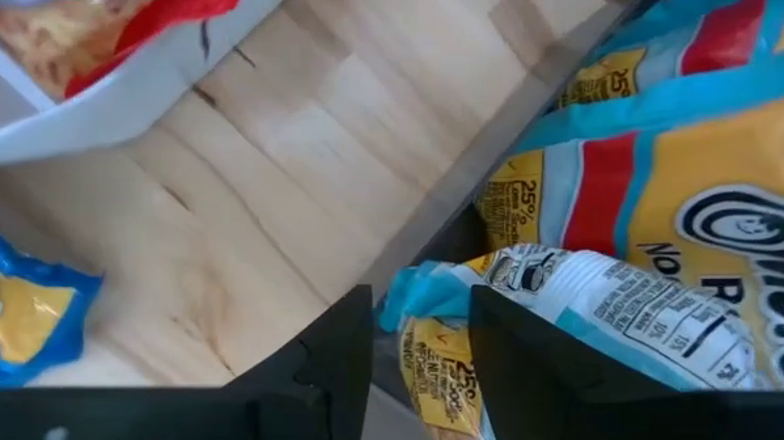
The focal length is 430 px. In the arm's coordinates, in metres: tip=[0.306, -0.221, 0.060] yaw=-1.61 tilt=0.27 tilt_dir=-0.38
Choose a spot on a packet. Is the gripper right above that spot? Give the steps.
Packet: at (26, 296)
Where the gripper would land: (409, 288)
Error right in the picture ≈ -0.122 m
Error up in the picture ≈ -0.005 m
Picture right, in the arm's axes = (cos(yaw), sin(yaw)) = (cos(-1.61), sin(-1.61)) = (-0.039, -0.999)
Picture up, in the arm's axes = (-sin(yaw), cos(yaw)) = (0.999, -0.039)
Move = error right × picture right + error up × picture up = -0.122 × (-0.039, -0.999) + (-0.005) × (0.999, -0.039) = (0.000, 0.122) m
New position = tip + move = (0.306, -0.221) + (0.000, 0.122) = (0.306, -0.099) m
Length of the move = √(0.000² + 0.122²) = 0.122 m
Lined up (within 0.02 m)? 0.122 ≥ 0.02, so no
